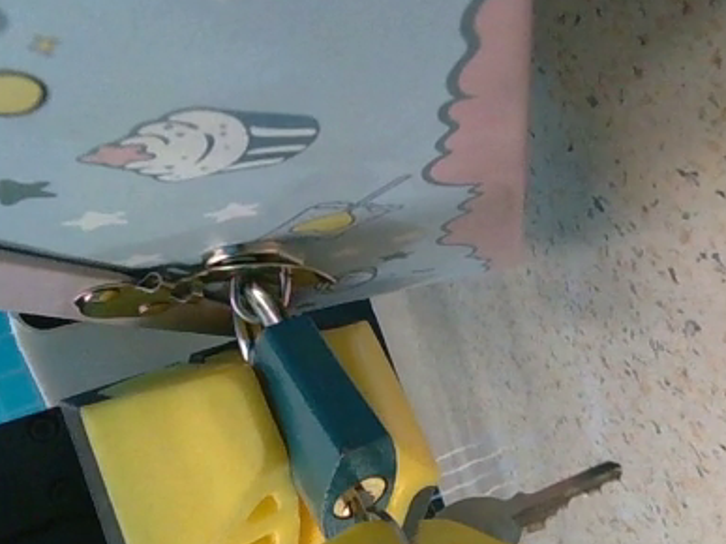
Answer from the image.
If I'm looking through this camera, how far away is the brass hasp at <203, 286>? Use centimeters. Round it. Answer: 11 centimeters
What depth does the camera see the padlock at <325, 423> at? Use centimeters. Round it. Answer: 9 centimeters
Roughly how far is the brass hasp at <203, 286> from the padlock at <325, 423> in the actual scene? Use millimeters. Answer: 30 millimeters
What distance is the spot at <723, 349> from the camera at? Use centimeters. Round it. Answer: 14 centimeters
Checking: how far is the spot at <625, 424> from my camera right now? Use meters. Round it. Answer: 0.21 meters
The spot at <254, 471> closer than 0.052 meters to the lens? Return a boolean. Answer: false
